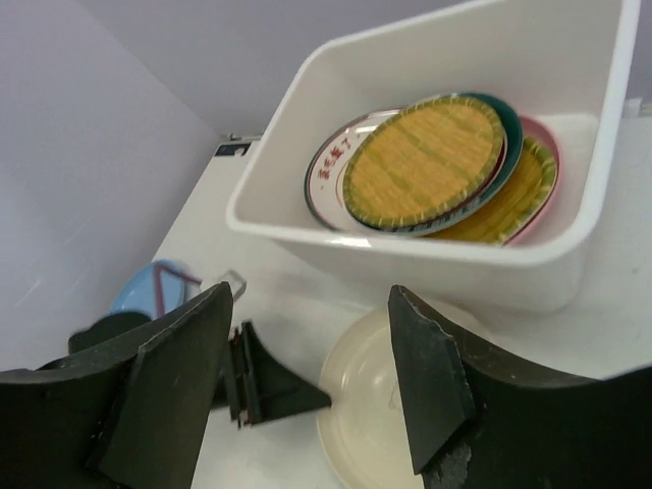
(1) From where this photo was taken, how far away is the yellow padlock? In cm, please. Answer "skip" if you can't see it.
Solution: skip
(2) Give a pixel on a teal-rimmed plate, and its distance along the optical axis in cm. Answer "skip" if you can't see it.
Solution: column 509, row 122, 37.9 centimetres
(3) Is there a woven yellow plate in this image? Yes or no?
Solution: Yes.
(4) Find the pink plate and give the pixel. Answer "skip" if you can't see it.
Solution: column 537, row 129
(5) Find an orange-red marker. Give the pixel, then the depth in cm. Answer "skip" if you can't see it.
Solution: skip
